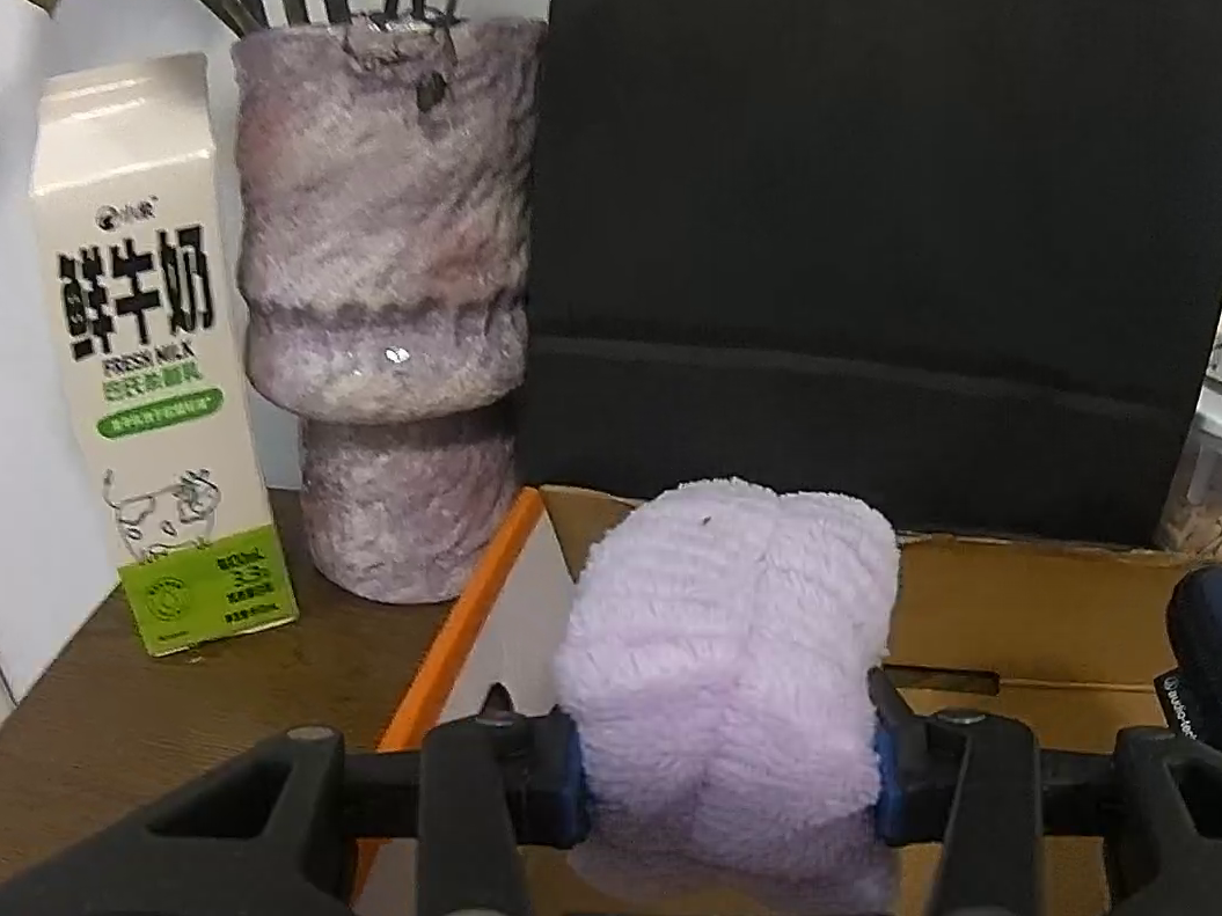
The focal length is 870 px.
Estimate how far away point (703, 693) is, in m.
0.112
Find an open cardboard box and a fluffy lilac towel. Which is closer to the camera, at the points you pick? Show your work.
Open cardboard box: pixel (1027, 612), depth ≈ 32.2 cm
Fluffy lilac towel: pixel (726, 658), depth ≈ 11.5 cm
Depths: 11.5 < 32.2
Closer to the camera: fluffy lilac towel
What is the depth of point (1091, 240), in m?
0.275
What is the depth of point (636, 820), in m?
0.112
